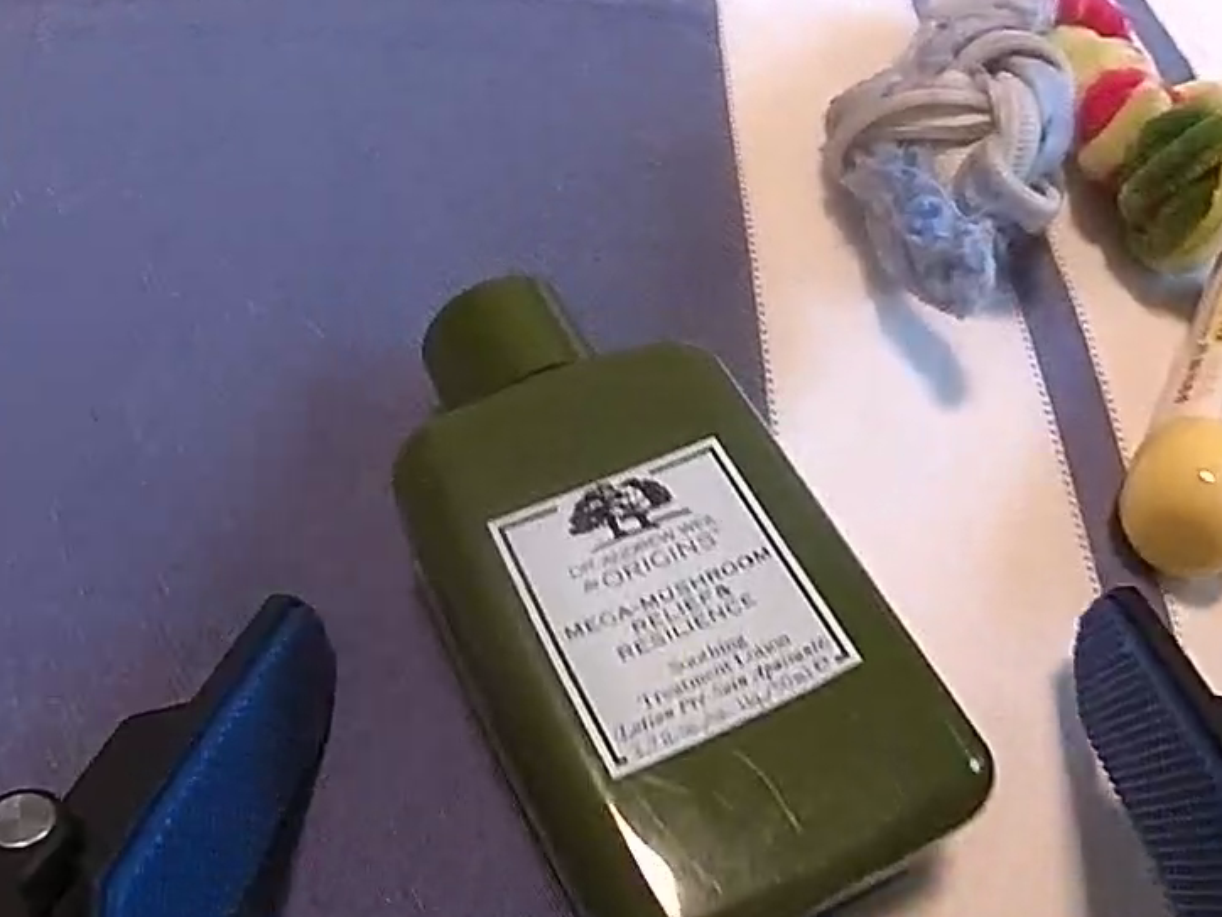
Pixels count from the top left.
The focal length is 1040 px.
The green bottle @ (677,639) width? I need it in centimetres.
Measured across, the green bottle @ (677,639) comes to 3.9 cm.

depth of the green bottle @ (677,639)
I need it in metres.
The green bottle @ (677,639) sits 0.094 m from the camera.

